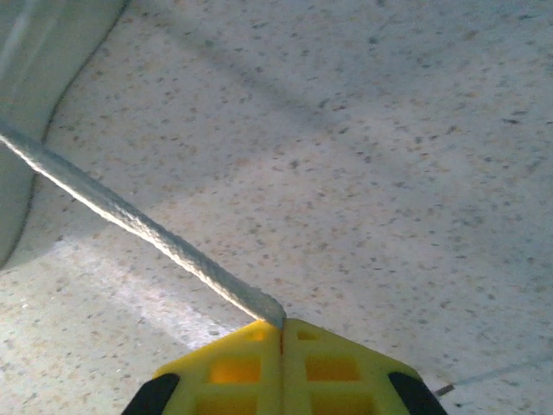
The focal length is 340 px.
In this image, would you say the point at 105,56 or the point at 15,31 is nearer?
the point at 15,31

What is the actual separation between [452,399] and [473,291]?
0.056 metres

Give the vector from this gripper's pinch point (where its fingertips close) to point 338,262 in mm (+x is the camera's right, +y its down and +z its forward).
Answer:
(28, -9, 73)

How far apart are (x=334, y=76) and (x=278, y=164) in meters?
0.049

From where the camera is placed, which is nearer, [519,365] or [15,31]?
[15,31]

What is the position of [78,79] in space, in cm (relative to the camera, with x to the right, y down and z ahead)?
(-10.2, -6.7, 17.1)

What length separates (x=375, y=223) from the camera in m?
0.163

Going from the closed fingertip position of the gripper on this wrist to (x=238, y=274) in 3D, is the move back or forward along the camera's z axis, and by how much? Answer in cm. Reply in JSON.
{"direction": "forward", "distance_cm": 7.8}

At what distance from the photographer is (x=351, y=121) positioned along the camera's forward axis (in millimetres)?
160

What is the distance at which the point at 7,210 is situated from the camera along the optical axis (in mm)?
164

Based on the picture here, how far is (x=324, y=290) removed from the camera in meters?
0.168

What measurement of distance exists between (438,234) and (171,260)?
13.3 centimetres

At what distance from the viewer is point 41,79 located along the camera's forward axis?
150 millimetres

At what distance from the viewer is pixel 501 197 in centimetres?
15.7

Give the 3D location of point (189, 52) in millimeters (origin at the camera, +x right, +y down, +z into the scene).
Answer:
(-43, -78, 165)

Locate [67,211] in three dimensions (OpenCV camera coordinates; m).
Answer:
(-0.110, 0.000, 0.176)

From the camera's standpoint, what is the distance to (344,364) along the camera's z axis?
2.79 inches

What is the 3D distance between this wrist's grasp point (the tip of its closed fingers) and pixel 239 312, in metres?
0.084

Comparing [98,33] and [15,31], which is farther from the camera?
[98,33]

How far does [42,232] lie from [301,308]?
0.467 ft

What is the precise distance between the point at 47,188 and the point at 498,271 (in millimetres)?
231

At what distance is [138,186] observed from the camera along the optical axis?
0.172 metres

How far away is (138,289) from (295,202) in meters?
0.094

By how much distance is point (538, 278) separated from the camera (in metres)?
0.159

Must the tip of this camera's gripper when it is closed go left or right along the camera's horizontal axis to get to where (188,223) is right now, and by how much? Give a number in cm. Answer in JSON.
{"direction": "left", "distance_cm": 4.6}
